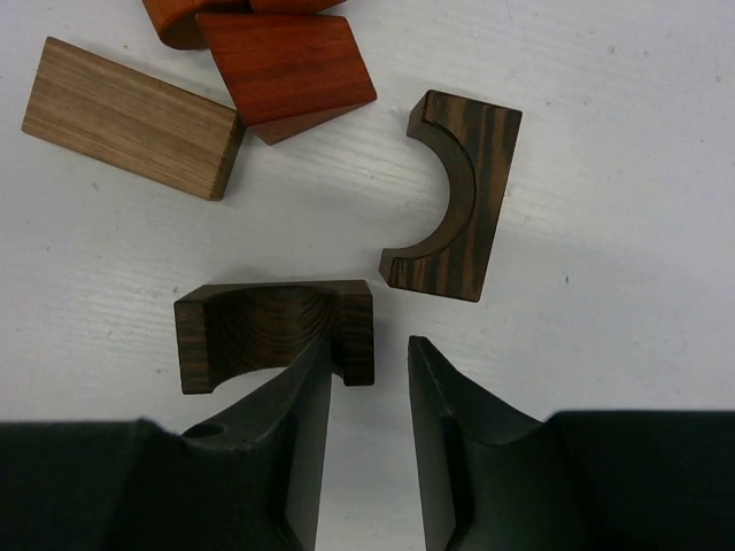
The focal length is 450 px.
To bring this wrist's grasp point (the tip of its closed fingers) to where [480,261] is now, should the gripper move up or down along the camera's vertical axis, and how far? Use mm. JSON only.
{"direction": "up", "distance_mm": 24}

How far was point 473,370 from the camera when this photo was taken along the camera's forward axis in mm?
175

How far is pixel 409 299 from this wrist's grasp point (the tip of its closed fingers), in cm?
2.6

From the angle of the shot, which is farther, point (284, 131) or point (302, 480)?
point (284, 131)

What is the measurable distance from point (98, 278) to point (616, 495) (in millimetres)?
166

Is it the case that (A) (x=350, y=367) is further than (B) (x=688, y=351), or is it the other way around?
(B) (x=688, y=351)

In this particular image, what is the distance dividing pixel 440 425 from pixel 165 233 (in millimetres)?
120

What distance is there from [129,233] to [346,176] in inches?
3.00

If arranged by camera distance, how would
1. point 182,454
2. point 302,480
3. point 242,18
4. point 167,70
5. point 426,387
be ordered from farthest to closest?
point 167,70
point 242,18
point 426,387
point 302,480
point 182,454

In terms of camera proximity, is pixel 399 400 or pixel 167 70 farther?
pixel 399 400

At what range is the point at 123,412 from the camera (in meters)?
0.161

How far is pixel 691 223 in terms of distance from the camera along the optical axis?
0.174m

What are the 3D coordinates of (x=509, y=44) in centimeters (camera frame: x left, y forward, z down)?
(-4.6, 15.6, -8.3)

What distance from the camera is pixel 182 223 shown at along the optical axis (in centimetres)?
15.4

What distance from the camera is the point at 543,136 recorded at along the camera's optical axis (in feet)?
0.534

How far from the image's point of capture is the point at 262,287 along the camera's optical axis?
0.477ft

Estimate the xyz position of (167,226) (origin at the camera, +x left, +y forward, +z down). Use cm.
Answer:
(7.1, 15.3, -1.9)

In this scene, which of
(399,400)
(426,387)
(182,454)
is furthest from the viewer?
(399,400)

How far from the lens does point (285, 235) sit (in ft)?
0.522

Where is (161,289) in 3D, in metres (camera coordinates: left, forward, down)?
(0.075, 0.156, 0.003)

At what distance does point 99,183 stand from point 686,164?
211 mm

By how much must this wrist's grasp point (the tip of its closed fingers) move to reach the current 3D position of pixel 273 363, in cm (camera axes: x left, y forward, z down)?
(3.3, 0.0, 0.9)

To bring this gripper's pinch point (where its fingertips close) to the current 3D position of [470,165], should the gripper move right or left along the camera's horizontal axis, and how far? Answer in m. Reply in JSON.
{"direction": "right", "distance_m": 0.029}

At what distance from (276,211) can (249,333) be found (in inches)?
1.69

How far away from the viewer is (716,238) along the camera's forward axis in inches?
6.91

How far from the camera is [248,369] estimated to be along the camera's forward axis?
0.147 m

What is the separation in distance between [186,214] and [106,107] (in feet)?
0.127
